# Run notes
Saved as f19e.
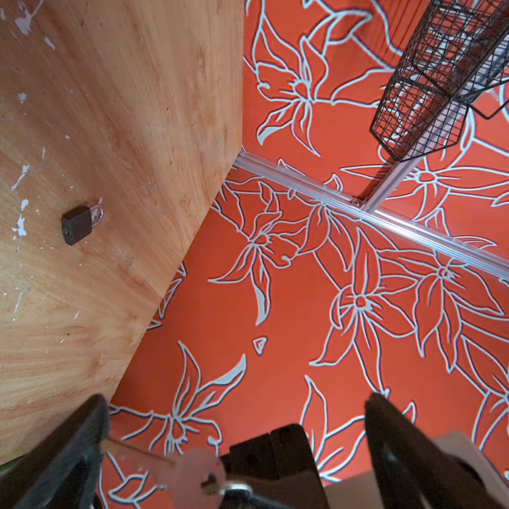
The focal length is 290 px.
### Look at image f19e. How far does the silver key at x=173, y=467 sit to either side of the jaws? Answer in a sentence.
Laterally, the silver key at x=173, y=467 lies away from the gripper tips by 19 millimeters left.

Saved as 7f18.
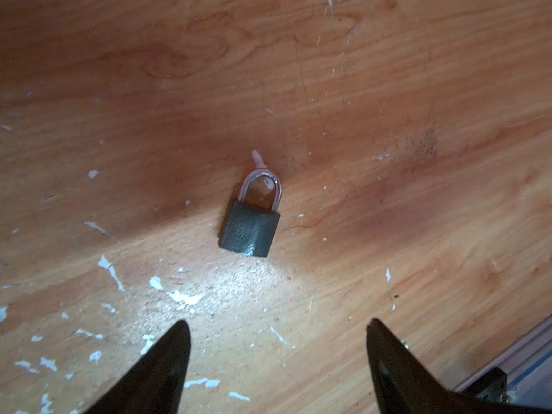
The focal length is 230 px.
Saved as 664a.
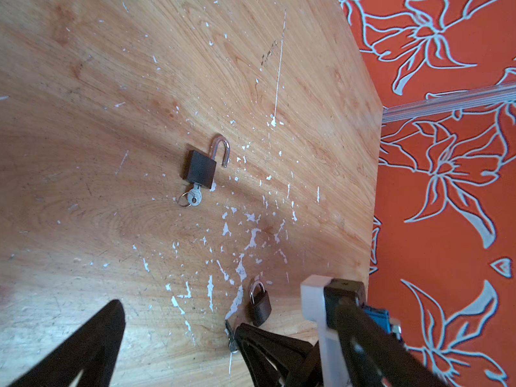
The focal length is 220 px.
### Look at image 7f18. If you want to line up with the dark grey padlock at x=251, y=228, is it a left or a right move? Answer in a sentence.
To grasp the dark grey padlock at x=251, y=228, the jaws have to slide left.

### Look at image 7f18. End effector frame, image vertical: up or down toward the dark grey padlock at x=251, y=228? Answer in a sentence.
In the camera picture, the jaws need to travel toward the dark grey padlock at x=251, y=228 by going up.

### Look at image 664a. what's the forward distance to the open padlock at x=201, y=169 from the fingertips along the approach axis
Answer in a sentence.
The forward offset of the open padlock at x=201, y=169 from the gripper's fingertips along the approach axis is 140 millimeters.

